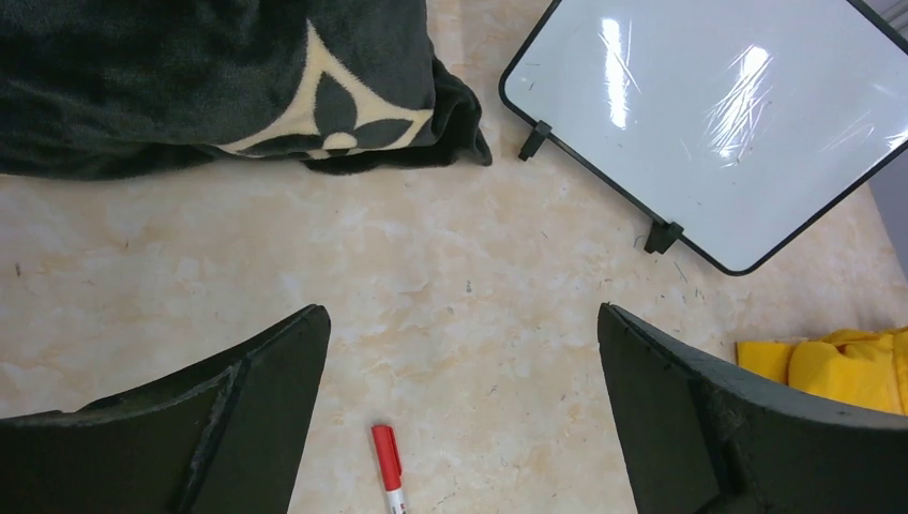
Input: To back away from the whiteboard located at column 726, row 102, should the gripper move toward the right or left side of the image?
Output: Left.
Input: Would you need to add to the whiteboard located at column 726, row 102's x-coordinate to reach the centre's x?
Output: No.
